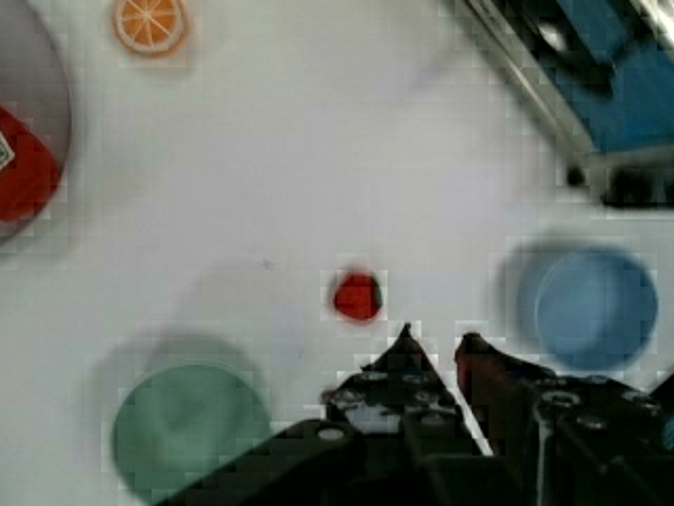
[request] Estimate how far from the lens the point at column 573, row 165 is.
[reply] Approx. 46.7 centimetres
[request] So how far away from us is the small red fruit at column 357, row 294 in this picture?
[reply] Approx. 45.5 centimetres
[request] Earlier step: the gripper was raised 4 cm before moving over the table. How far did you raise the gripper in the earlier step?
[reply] 4 cm
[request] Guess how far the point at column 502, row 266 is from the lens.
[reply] Approx. 47.0 centimetres
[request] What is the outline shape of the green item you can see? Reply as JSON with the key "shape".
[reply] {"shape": "round"}
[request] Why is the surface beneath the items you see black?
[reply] It isn't black; the surface is white.
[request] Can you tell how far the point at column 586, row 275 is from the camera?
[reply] Approx. 48.5 centimetres
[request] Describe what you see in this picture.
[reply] A dark gripper reaches over a white surface holding a small red item, an orange slice, a green round dish, a blue round dish, a round plate-like item with something red on it, and part of a metal-edged blue object in a corner.
